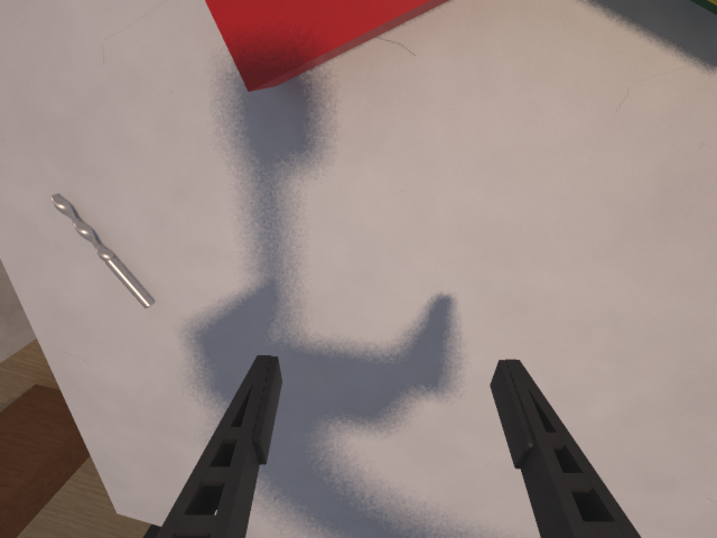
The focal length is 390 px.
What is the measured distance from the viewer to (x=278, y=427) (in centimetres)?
25.1

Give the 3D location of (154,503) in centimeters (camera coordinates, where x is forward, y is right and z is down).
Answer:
(34.2, -17.9, 20.6)

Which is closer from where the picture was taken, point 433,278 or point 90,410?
point 433,278

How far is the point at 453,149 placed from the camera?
0.479 feet

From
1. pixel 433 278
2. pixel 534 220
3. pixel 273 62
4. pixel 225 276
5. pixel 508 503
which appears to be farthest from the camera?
pixel 508 503

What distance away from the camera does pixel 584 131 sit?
13.4 cm

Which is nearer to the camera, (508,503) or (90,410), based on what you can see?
(508,503)

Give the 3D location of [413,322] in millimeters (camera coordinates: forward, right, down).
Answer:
(188, 27, 26)

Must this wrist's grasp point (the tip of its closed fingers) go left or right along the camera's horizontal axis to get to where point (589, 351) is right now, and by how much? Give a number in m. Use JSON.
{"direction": "right", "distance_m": 0.094}

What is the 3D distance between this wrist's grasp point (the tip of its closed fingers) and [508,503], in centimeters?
17.6

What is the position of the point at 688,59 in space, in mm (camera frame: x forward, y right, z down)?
(119, 100, -63)

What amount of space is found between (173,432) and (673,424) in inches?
11.84

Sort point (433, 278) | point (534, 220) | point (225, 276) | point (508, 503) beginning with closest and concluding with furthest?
point (534, 220)
point (433, 278)
point (225, 276)
point (508, 503)

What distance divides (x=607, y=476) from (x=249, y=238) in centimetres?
22.5

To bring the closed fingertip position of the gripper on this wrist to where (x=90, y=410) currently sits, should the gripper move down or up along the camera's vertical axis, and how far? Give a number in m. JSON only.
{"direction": "down", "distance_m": 0.072}

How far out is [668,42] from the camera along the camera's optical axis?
0.386 ft

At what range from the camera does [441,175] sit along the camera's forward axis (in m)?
0.152

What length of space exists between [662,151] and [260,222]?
156 millimetres

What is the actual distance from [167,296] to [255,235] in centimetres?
7.2

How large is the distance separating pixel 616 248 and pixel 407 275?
0.270 ft

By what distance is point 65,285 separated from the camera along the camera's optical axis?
230mm

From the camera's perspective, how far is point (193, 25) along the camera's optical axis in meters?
0.145

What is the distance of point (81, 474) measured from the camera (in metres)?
2.148

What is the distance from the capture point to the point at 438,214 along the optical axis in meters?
0.159

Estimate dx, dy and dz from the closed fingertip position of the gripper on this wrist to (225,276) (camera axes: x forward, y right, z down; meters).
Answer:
(0.072, -0.077, -0.029)

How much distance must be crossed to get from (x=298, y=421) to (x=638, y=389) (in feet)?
0.597
